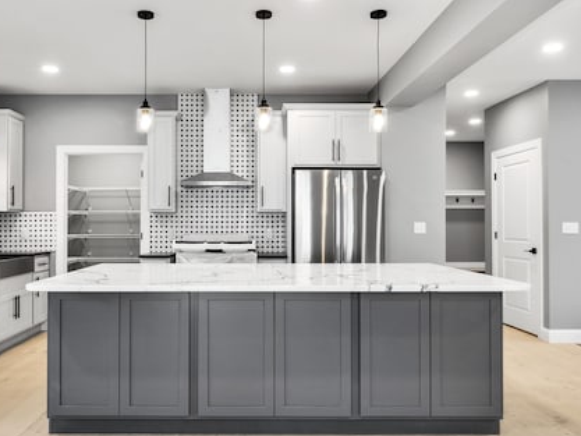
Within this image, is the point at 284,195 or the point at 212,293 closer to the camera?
the point at 212,293

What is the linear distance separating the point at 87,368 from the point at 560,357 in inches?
161

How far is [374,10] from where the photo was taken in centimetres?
360

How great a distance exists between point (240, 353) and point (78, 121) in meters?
3.94

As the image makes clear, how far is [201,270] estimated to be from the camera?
10.6 feet

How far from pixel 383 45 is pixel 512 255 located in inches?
124

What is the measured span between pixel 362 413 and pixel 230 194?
3.27 metres

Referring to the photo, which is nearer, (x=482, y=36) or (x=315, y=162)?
(x=482, y=36)

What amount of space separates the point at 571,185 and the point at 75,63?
495 cm

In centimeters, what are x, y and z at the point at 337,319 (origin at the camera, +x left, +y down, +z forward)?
(-25, 56, 282)

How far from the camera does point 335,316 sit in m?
2.82

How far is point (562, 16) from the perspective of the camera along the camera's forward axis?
12.6 feet

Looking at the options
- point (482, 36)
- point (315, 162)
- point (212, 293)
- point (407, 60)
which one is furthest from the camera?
point (315, 162)

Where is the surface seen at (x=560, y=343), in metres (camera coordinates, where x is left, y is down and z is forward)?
(-2.68, 1.25, 5.33)

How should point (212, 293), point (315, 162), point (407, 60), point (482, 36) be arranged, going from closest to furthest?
point (212, 293) < point (482, 36) < point (407, 60) < point (315, 162)

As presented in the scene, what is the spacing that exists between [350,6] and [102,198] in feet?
17.0

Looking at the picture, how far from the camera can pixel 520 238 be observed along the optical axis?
19.5 ft

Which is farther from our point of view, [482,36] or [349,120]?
[349,120]

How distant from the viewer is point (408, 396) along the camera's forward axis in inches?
111

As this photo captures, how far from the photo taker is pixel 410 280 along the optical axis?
9.06 ft

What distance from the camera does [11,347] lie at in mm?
4620

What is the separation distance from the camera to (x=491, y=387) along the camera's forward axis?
2867 mm

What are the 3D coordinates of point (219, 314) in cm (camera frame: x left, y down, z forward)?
(39, 53, 277)
